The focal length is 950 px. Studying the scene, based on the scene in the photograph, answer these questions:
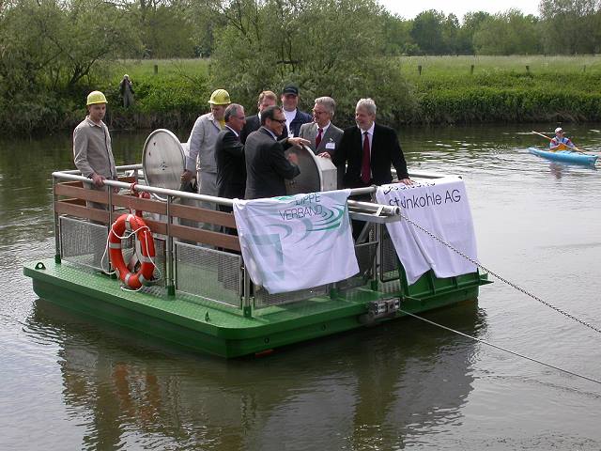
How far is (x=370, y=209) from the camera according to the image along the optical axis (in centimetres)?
924

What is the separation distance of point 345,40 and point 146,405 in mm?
33282

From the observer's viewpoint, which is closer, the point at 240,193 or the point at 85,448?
the point at 85,448

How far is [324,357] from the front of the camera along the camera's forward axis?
923cm

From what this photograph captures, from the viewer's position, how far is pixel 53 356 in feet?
30.9

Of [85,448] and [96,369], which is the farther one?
[96,369]

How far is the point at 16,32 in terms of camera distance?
41.2 meters

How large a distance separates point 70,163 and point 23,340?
17.4m

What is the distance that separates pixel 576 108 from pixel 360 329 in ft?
122

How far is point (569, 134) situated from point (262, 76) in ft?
42.1

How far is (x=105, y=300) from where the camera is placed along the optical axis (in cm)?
1012

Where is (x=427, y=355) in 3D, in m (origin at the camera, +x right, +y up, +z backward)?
(1.25, -1.27, -9.30)

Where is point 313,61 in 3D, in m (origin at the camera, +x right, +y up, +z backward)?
(0.54, 7.01, -40.62)

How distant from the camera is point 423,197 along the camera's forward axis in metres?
9.78

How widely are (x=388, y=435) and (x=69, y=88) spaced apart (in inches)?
1506

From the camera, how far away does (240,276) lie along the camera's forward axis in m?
8.88

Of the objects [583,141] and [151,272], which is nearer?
[151,272]

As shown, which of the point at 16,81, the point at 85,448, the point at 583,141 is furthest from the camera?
the point at 16,81

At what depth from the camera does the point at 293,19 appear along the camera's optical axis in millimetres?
40844

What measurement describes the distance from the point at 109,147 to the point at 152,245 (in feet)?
6.24

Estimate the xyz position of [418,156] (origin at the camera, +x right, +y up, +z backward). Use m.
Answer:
(3.53, 2.07, -28.45)

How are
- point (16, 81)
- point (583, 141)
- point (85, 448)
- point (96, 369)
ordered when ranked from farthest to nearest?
point (16, 81) → point (583, 141) → point (96, 369) → point (85, 448)

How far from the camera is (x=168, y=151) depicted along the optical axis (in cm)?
1098
